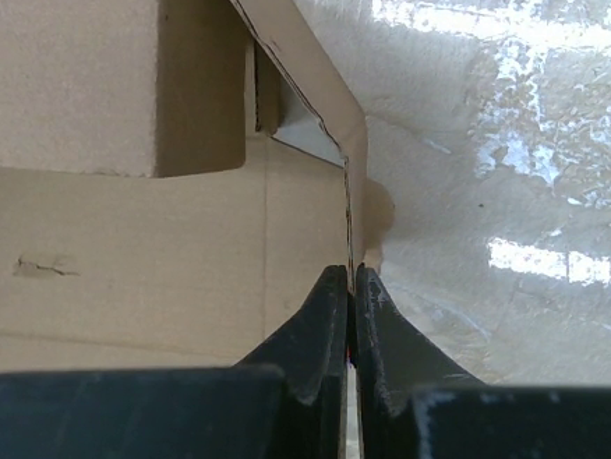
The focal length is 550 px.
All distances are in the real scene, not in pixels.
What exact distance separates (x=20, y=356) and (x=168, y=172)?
172 mm

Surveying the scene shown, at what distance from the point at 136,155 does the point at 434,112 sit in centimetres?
11.4

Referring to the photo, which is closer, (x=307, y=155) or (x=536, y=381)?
(x=536, y=381)

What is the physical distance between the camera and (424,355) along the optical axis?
8.5 cm

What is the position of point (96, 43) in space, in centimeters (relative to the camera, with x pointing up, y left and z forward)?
(3.6, 4.1, 11.0)

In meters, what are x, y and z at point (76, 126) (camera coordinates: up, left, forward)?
(0.021, 0.045, 0.113)

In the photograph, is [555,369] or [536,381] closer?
[536,381]

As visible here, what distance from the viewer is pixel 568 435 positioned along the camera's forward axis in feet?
0.100

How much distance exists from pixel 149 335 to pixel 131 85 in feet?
0.481

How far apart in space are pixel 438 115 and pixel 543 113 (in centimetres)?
3.6

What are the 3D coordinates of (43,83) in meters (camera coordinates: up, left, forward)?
(0.029, 0.052, 0.113)

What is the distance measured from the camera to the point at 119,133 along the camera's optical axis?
11.2 centimetres

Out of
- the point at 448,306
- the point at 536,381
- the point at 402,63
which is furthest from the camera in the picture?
the point at 448,306

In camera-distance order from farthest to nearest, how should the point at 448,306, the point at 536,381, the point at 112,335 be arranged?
the point at 112,335
the point at 448,306
the point at 536,381

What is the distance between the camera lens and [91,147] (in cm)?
11.2

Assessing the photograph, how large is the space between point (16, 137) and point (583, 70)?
0.548 ft

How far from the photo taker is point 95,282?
23.2cm

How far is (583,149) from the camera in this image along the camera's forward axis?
182mm

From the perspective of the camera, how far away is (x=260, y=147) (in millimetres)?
207

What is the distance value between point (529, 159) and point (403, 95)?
1.96 inches

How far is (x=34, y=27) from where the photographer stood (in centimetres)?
11.2

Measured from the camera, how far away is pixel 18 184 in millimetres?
227
